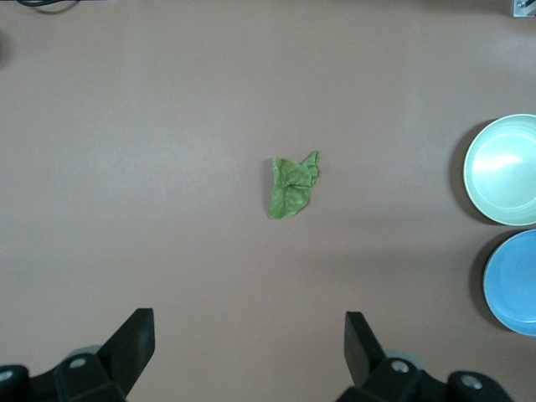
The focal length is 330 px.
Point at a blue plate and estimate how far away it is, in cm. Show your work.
Pixel: (511, 268)
Edge pixels: (509, 238), (509, 327)
Span in the image = 327 − 238 = 89 px
Real span ≈ 16.3 cm
Distance = focal length × real span / span in the image = 330 × 16.3 / 89 = 60.4 cm
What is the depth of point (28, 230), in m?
0.612
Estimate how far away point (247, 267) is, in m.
0.610
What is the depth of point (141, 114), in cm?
60.0
